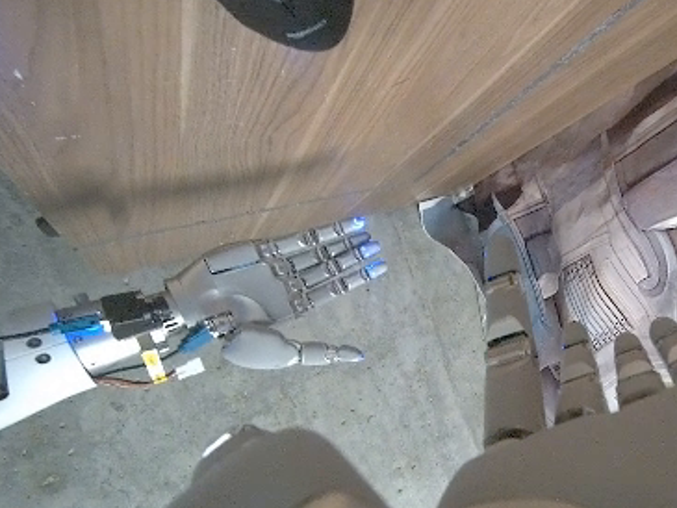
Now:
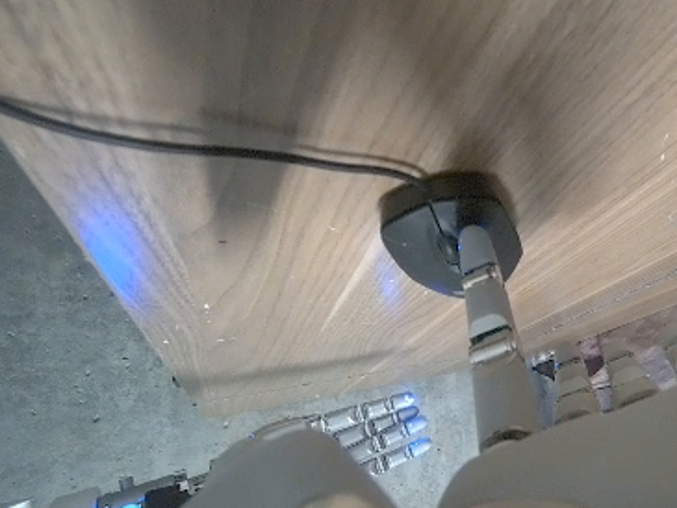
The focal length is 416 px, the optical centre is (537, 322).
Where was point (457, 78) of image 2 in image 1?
out of view
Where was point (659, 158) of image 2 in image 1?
out of view
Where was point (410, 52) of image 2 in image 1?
out of view
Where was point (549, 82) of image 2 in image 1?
out of view
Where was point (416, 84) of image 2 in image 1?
out of view
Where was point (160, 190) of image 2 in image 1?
out of view
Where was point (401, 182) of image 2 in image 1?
out of view
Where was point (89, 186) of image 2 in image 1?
out of view
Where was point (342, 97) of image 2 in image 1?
out of view
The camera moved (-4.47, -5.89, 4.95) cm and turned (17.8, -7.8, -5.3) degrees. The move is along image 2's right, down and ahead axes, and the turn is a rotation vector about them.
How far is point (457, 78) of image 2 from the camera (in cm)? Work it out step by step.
Match in image 1: out of view, so can't triangulate
Depth by eye ~ 12.6 cm
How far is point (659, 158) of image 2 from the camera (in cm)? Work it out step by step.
Match in image 1: out of view, so can't triangulate
Depth by eye ~ 20.7 cm
